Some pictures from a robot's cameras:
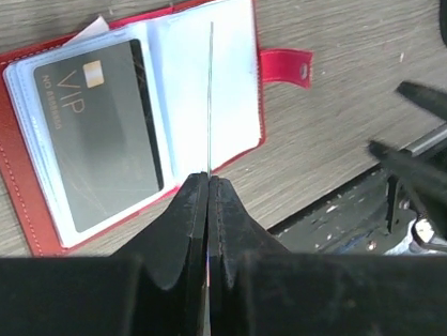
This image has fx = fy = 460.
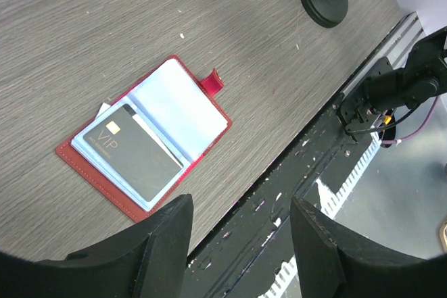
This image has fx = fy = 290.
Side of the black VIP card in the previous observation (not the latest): left.
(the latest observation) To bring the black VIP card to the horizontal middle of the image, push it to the right.
